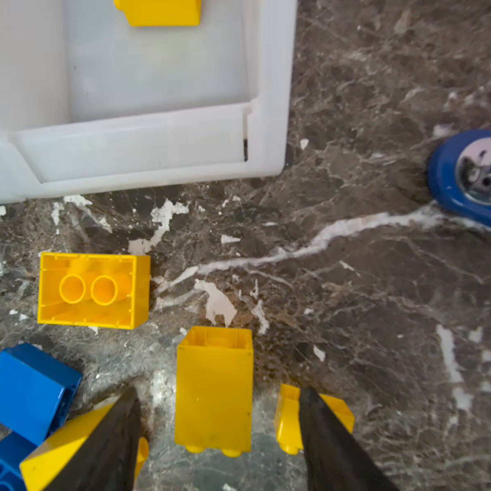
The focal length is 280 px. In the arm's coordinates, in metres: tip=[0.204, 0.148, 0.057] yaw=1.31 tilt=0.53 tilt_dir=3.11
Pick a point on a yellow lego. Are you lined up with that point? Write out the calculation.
Yellow lego: pixel (215, 350)
Spot straight below the gripper: (221, 377)
Gap right in the image ≈ -0.003 m
Gap up in the image ≈ 0.010 m
Image right, in the arm's axes = (cos(yaw), sin(yaw)) = (cos(1.31), sin(1.31)) = (0.258, 0.966)
Image up, in the arm's axes = (-sin(yaw), cos(yaw)) = (-0.966, 0.258)
Move = gap right · image right + gap up · image up = -0.003 · (0.258, 0.966) + 0.010 · (-0.966, 0.258) = (-0.010, 0.000) m
Goal = tip + move = (0.204, 0.148) + (-0.010, 0.000) = (0.194, 0.148) m
Length of the move = √((-0.010)² + 0.000²) = 0.010 m
Lined up (within 0.02 m)? 0.010 < 0.02, so yes
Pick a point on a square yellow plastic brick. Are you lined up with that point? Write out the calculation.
Square yellow plastic brick: pixel (286, 416)
Spot straight below the gripper: (221, 377)
Gap right in the image ≈ 0.028 m
Gap up in the image ≈ -0.022 m
Image right, in the arm's axes = (cos(yaw), sin(yaw)) = (cos(1.31), sin(1.31)) = (0.258, 0.966)
Image up, in the arm's axes = (-sin(yaw), cos(yaw)) = (-0.966, 0.258)
Move = gap right · image right + gap up · image up = 0.028 · (0.258, 0.966) + (-0.022) · (-0.966, 0.258) = (0.028, 0.021) m
Goal = tip + move = (0.204, 0.148) + (0.028, 0.021) = (0.232, 0.169) m
Length of the move = √(0.028² + 0.021²) = 0.035 m
Lined up (within 0.02 m)? 0.035 ≥ 0.02, so no
